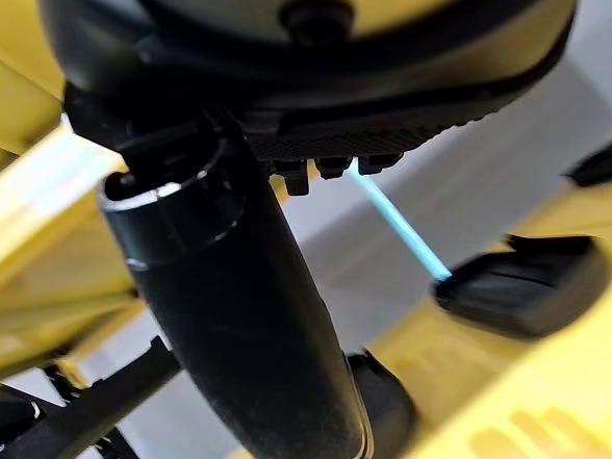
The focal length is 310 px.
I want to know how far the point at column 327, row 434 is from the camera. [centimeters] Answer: 8 cm.
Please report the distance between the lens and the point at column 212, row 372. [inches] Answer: 3 in.
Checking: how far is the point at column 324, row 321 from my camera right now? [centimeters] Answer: 8 cm.
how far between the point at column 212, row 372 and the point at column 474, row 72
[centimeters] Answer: 8 cm.
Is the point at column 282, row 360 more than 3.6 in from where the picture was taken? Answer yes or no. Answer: No.
